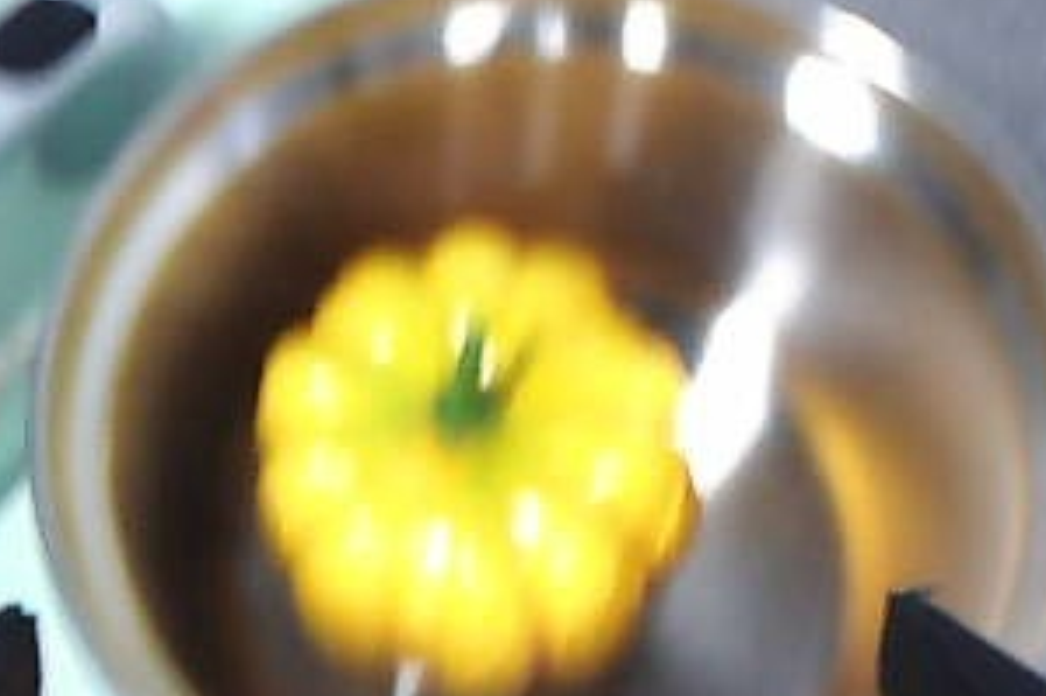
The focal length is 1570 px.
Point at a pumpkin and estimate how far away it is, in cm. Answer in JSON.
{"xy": [470, 456], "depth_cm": 26.2}
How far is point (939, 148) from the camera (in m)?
0.239
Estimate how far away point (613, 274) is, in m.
0.289
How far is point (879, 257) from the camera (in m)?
0.255
